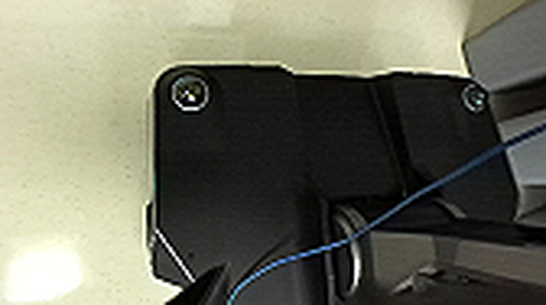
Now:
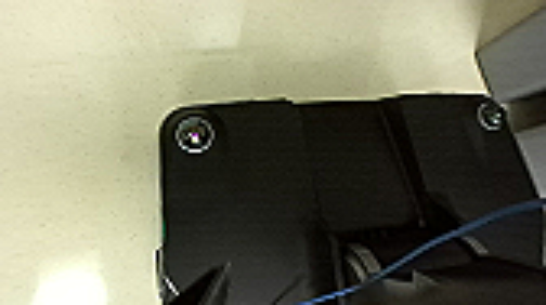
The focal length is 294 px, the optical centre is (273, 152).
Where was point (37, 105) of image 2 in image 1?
[21, 62]
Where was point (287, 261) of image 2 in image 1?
[277, 219]
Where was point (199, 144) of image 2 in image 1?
[195, 102]
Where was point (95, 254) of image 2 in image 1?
[79, 218]
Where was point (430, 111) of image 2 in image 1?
[419, 89]
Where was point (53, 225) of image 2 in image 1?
[35, 186]
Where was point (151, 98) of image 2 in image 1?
[142, 64]
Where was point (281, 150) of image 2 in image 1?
[275, 115]
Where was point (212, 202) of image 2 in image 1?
[206, 161]
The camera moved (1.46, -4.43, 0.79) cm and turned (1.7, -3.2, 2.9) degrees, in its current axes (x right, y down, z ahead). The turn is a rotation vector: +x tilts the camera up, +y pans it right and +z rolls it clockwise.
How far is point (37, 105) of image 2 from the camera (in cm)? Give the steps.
In image 1: (21, 62)
Lens distortion: small
With the camera's turn undone = (21, 62) rotated by (-1.7, 3.2, -2.9) degrees = (46, 87)
Disparity in y = 87 − 105 = -18 px
Pixels from centre = 87 − 152 = -65 px
Depth = (focal length × move down − pixels from centre × move ahead) / disparity = (294 × (-4.43) − (-65) × 0.79) / (-18) = (-1302.42 − (-51.35)) / (-18) = -1251.07 / (-18) = 69.5 cm
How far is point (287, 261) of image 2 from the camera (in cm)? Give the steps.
In image 1: (277, 219)
Lens distortion: small
With the camera's turn undone = (277, 219) rotated by (-1.7, 3.2, -2.9) degrees = (297, 228)
Disparity in y = 228 − 261 = -33 px
Pixels from centre = 228 − 152 = 76 px
Depth = (focal length × move down − pixels from centre × move ahead) / disparity = (294 × (-4.43) − 76 × 0.79) / (-33) = (-1302.42 − 60.04) / (-33) = -1362.46 / (-33) = 41.3 cm
